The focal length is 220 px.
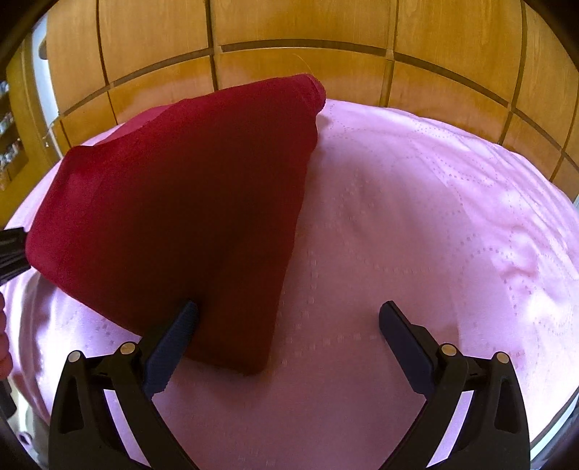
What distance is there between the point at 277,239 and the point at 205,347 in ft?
0.23

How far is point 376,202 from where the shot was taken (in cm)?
17.1

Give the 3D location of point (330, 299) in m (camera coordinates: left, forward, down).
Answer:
(-0.023, 0.120, 0.030)

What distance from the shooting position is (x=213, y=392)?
0.09 meters

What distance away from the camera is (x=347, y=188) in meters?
0.18

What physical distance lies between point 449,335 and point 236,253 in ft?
0.43

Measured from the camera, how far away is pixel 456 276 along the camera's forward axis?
0.12m

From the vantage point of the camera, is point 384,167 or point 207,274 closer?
point 207,274

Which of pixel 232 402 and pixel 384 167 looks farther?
pixel 384 167

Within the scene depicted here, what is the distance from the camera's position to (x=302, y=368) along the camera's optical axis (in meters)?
0.10

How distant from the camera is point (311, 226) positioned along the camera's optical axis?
6.14 inches

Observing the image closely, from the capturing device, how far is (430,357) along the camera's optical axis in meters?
0.06

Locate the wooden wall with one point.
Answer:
(289, 25)

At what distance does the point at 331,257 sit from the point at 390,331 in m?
0.06

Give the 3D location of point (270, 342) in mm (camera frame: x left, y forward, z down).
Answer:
(9, 103, 48)

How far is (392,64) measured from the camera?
311 millimetres

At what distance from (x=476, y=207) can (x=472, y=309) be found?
0.13m

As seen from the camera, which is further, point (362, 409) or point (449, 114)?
point (449, 114)

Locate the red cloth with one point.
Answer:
(180, 202)
